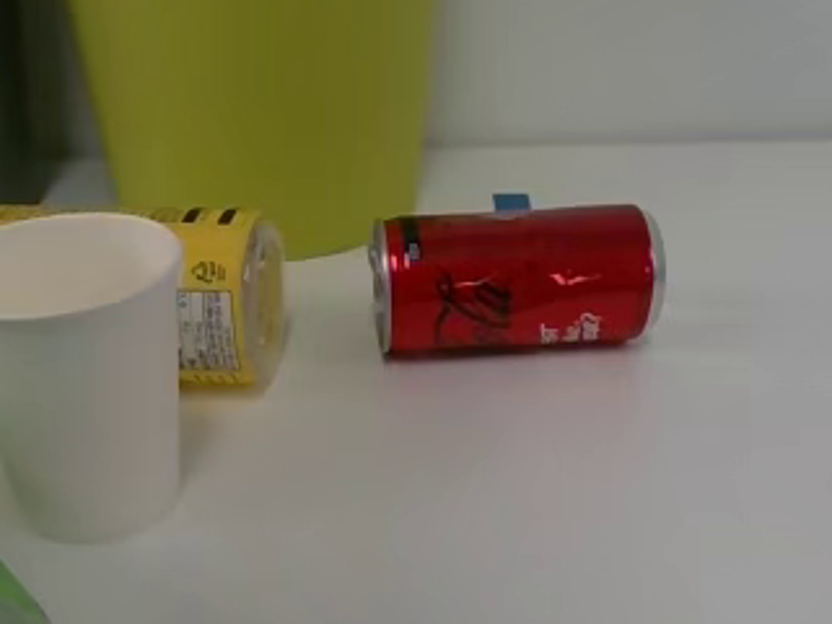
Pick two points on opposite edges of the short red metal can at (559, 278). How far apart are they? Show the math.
Physical span ≈ 10.8 cm
Edges: (373, 291), (665, 271)
Span in pixels = sqrt((665 - 373)^2 + (291 - 271)^2) = 293 px
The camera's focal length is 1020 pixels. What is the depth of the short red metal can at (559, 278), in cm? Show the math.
Depth = focal length * physical span / span in pixels = 1020 * 10.8 / 293 = 37.6 cm
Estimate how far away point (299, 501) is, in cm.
32.4
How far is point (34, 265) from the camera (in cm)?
31.1
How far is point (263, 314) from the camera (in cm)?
37.3
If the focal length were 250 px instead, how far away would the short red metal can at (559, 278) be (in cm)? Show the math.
Depth = focal length * physical span / span in pixels = 250 * 10.8 / 293 = 9.2 cm
